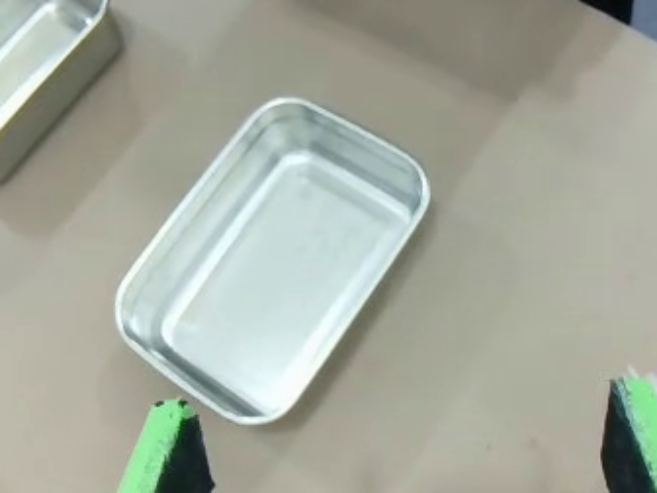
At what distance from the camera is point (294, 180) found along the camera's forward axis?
485mm

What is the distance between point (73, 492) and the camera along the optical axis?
1.409 ft

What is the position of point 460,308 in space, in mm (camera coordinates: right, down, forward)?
(82, 38, 437)

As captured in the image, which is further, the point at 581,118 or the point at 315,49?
the point at 315,49

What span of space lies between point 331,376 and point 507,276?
12.7 centimetres

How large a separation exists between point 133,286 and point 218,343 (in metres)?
0.066

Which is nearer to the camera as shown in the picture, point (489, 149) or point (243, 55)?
point (489, 149)

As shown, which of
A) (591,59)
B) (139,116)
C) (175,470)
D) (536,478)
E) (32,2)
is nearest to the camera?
(175,470)

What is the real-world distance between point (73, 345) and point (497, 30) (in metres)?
0.380

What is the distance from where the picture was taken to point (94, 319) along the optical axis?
47.0cm

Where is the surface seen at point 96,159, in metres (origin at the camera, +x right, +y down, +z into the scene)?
(-0.175, -0.065, 0.516)

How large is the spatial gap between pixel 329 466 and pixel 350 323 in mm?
87

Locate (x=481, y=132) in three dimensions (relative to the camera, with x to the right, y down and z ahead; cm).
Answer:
(10.5, -7.9, 47.7)

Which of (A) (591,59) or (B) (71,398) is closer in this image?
(B) (71,398)

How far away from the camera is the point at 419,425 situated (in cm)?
41.5

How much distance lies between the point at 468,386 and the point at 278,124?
207 mm

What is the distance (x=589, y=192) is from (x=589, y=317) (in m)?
0.086

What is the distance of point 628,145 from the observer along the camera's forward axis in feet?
1.504

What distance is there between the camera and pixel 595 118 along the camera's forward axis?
0.469 m

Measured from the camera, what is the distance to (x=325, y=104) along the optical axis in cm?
50.3

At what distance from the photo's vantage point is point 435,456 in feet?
1.335

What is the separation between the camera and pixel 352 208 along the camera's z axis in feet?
1.545

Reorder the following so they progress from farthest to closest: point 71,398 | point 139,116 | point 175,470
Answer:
point 139,116, point 71,398, point 175,470
